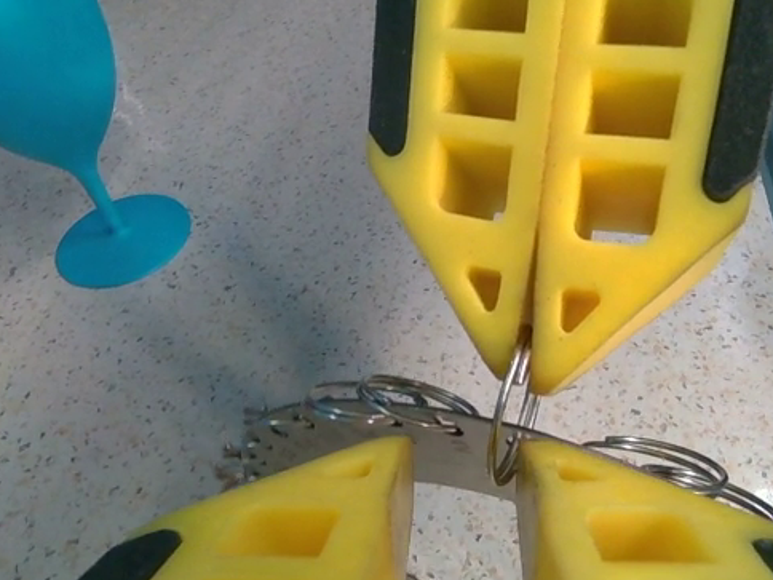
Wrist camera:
Looking at the image, does the blue goblet @ (40, 39) sit to the right of the end effector?
A) Yes
B) No
B) No

would 7 centimetres of forward travel leave the gripper short of the blue goblet @ (40, 39)
A) Yes
B) No
A) Yes

Up or down in my own frame, to aim at the blue goblet @ (40, 39)?
A) up
B) down
A) up

